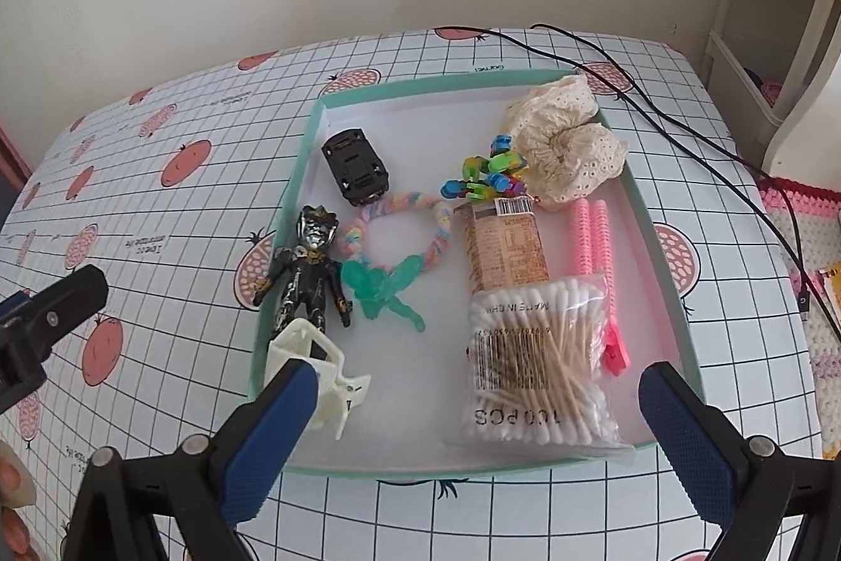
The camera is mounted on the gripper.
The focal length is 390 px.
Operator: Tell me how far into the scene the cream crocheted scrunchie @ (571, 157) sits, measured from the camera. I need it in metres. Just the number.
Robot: 0.234
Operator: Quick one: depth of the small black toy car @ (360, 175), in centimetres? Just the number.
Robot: 24.7
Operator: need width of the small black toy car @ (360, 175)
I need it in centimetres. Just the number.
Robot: 3.4
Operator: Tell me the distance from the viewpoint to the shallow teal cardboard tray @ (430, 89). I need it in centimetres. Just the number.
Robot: 31.4
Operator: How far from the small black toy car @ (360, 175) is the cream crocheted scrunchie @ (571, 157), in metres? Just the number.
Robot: 0.137
